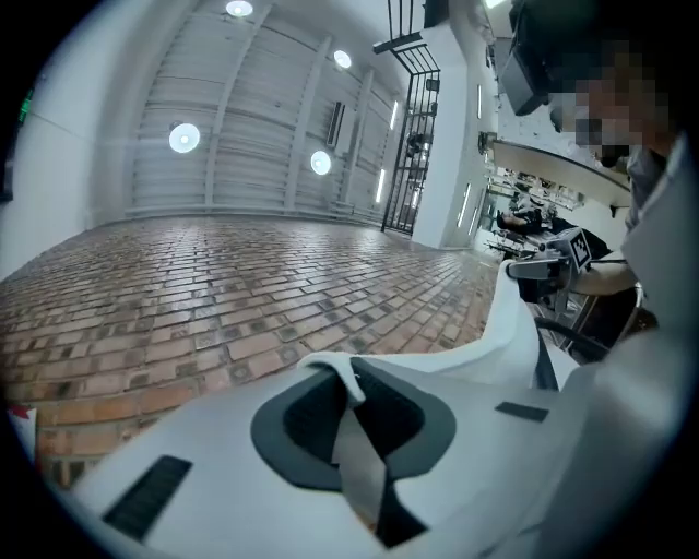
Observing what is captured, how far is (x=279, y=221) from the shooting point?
8.179ft

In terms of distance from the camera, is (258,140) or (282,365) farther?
(258,140)

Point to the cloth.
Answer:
[429,364]

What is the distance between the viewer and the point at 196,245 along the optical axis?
83.4 cm

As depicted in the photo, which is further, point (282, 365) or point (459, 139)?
point (459, 139)

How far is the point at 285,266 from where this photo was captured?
78.8cm

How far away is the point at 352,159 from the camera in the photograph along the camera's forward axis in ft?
14.622

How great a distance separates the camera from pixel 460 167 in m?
2.485

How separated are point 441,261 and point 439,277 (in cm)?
83.6

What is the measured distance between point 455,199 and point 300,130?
3.992m

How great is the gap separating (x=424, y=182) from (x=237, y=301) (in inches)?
153.33

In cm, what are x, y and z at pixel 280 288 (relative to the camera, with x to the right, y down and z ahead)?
(-25.5, 4.8, 58.5)

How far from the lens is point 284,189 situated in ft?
12.206

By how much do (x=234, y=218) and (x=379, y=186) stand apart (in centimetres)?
511.0

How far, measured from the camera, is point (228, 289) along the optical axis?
0.502m

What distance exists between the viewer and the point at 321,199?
14.655 ft

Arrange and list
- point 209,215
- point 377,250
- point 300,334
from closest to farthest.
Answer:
point 300,334 < point 377,250 < point 209,215

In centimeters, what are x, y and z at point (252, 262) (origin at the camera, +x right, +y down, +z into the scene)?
(-47.9, -6.7, 75.6)
